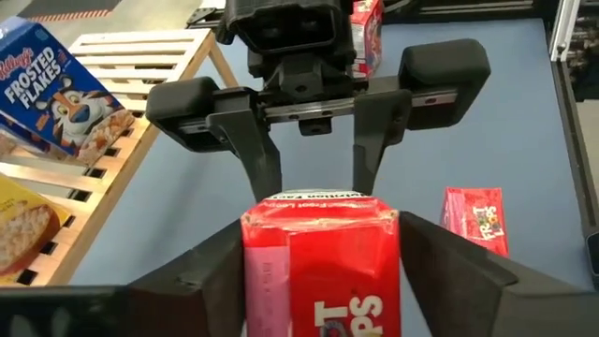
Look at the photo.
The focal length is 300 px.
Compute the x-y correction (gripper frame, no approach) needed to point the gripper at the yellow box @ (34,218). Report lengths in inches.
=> In the gripper frame, pointing the fingers straight at the yellow box @ (34,218) calls for a shift of 9.5in left and 2.8in down.
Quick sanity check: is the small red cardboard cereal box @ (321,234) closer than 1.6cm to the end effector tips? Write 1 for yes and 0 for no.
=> 0
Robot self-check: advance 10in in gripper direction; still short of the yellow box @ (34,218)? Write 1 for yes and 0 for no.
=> 0
